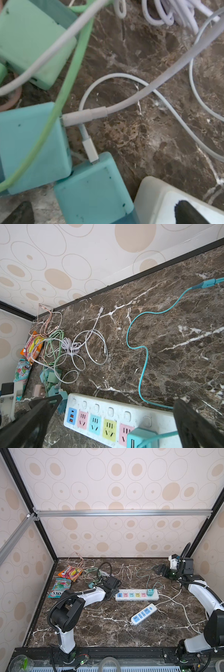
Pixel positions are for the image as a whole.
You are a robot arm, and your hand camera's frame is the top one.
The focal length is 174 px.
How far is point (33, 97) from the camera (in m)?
0.120
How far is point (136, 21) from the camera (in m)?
0.150
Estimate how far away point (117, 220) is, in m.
0.103
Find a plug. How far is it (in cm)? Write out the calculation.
Position in the image: (93, 205)
Edge pixels: (64, 218), (127, 190)
Size in the image = √((127 - 64)² + (218 - 190)²) = 69 px
Actual size ≈ 4.0 cm
Depth = focal length · actual size / size in the image = 174 · 4.0 / 69 = 10.1 cm
